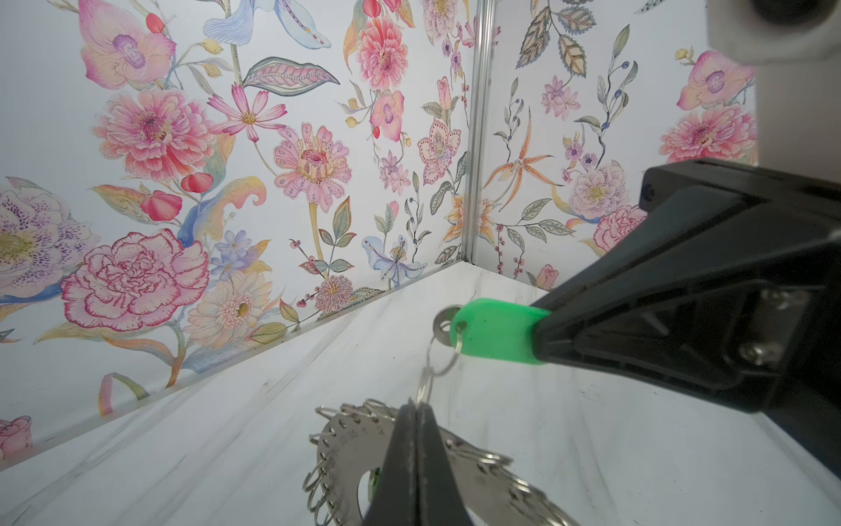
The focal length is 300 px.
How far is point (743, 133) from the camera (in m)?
0.501
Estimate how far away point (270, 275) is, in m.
0.539
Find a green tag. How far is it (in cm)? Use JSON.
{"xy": [497, 322], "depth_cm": 10.6}
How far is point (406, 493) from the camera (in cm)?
6.2
